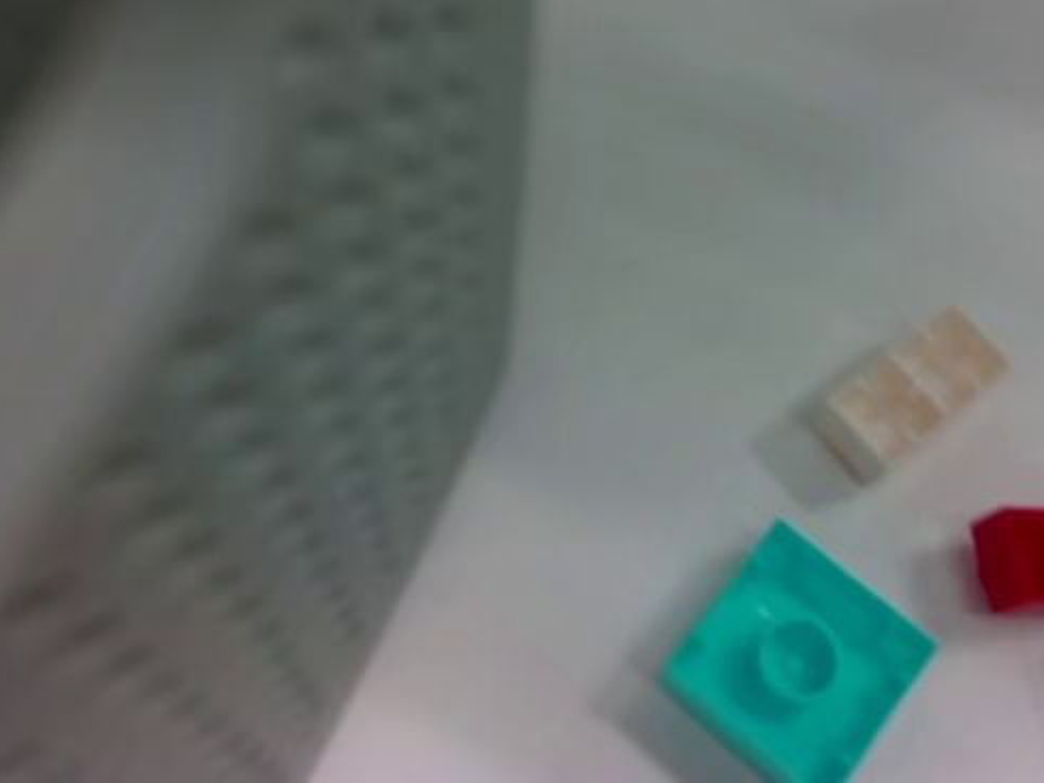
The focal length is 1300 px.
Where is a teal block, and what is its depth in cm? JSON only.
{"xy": [801, 660], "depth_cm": 20.5}
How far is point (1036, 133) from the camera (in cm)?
26.4
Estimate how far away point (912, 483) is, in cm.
22.9
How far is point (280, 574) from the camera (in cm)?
13.4
